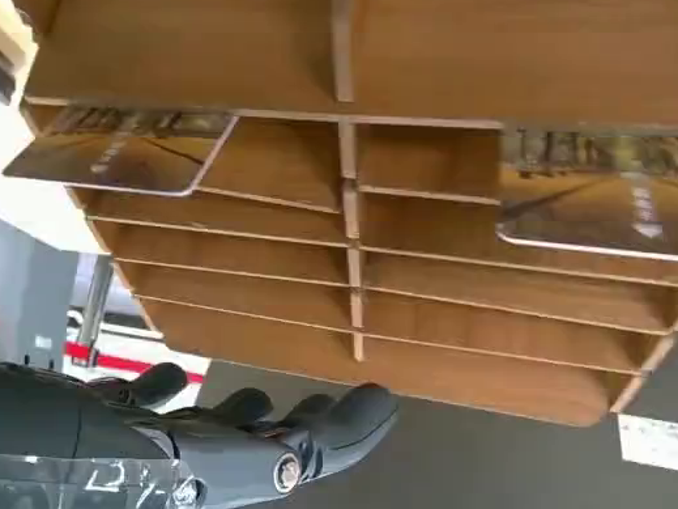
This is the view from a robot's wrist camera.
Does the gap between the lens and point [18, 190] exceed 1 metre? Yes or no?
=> no
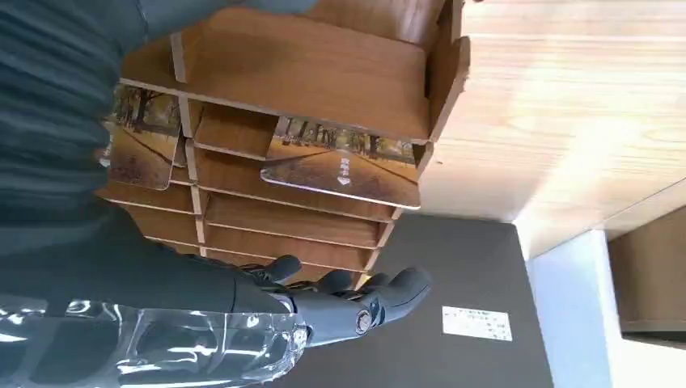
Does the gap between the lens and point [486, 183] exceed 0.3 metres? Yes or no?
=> yes
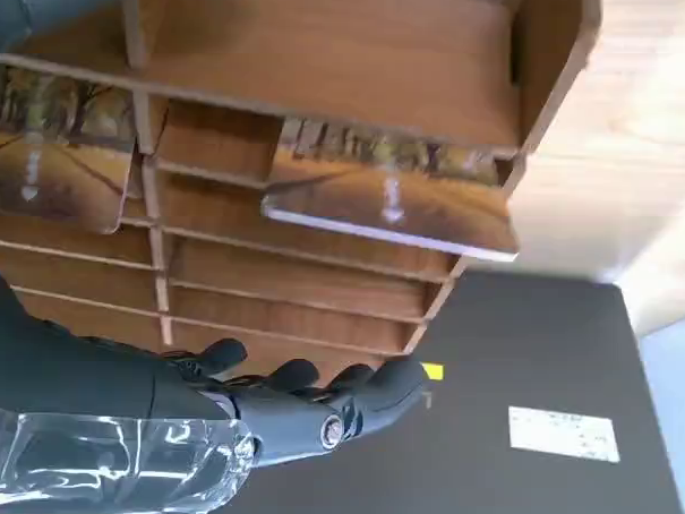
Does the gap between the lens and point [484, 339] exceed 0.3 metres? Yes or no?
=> yes
